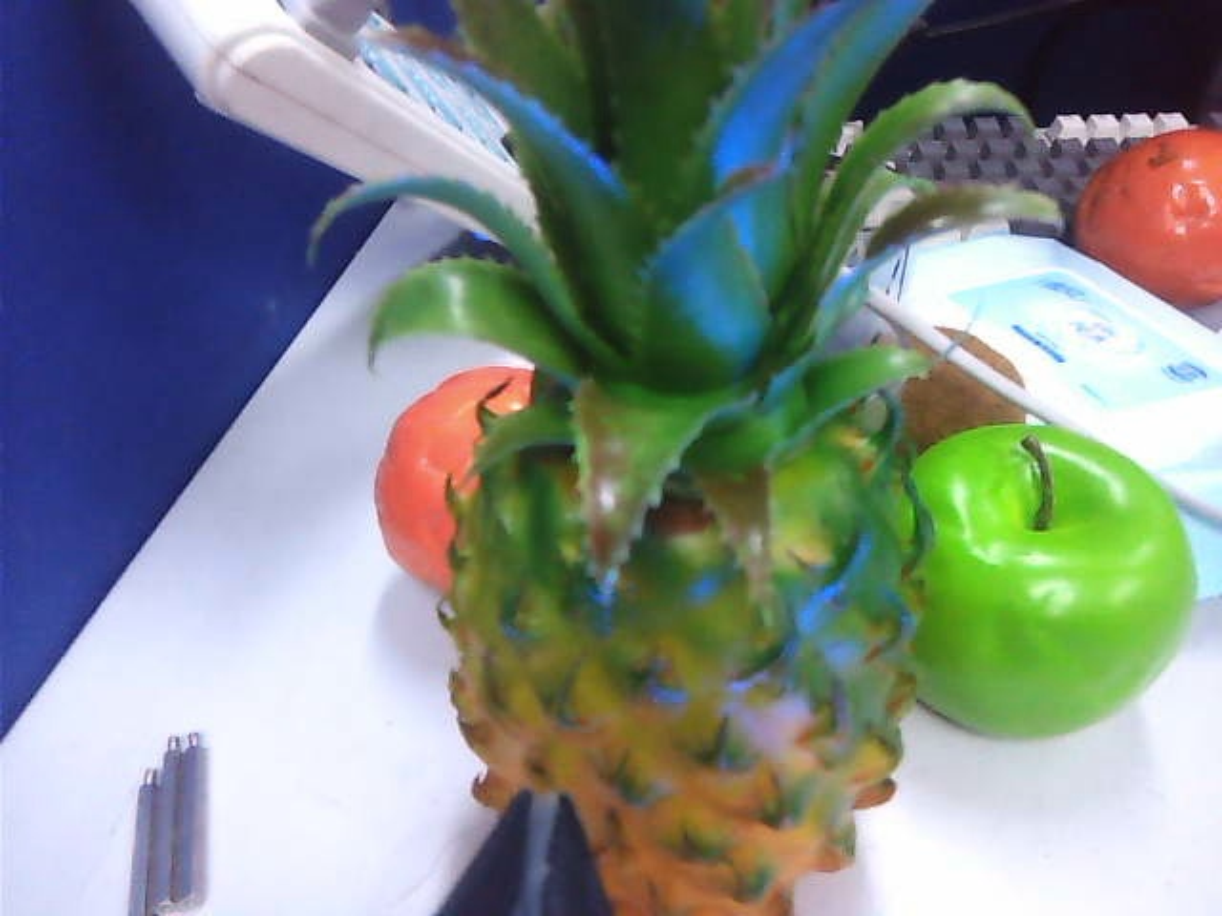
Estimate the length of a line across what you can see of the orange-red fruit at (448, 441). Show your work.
Physical size: about 6.4 cm
Edges: (396, 561), (481, 367)
Size in the image = sqrt((481 - 396)^2 + (561 - 367)^2) = 212 px
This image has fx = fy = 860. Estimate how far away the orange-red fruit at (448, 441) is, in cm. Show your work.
Depth = focal length * physical size / size in the image = 860 * 6.4 / 212 = 26.0 cm
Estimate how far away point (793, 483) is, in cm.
13.4
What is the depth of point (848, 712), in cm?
14.9
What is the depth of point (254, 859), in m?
0.221
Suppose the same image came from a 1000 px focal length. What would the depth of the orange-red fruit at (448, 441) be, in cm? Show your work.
Depth = focal length * physical size / size in the image = 1000 * 6.4 / 212 = 30.2 cm
